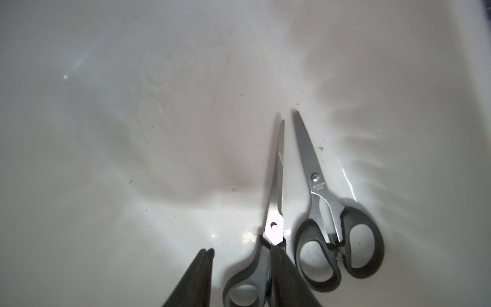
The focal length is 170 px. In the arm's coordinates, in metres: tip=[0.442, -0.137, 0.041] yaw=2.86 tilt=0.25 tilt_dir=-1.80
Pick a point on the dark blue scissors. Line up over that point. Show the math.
Dark blue scissors: at (346, 216)
Going straight down, the gripper lands at: (243, 227)
Error right in the image ≈ 0.068 m
Error up in the image ≈ 0.010 m
Image right, in the arm's axes = (cos(yaw), sin(yaw)) = (cos(2.86), sin(2.86)) = (-0.961, 0.278)
Image up, in the arm's axes = (-sin(yaw), cos(yaw)) = (-0.278, -0.961)
Move = error right × image right + error up × image up = 0.068 × (-0.961, 0.278) + 0.010 × (-0.278, -0.961) = (-0.068, 0.009) m
New position = tip + move = (0.442, -0.137) + (-0.068, 0.009) = (0.374, -0.128) m
Length of the move = √((-0.068)² + 0.009²) = 0.069 m
Lined up already (within 0.02 m)? 0.069 ≥ 0.02, so no
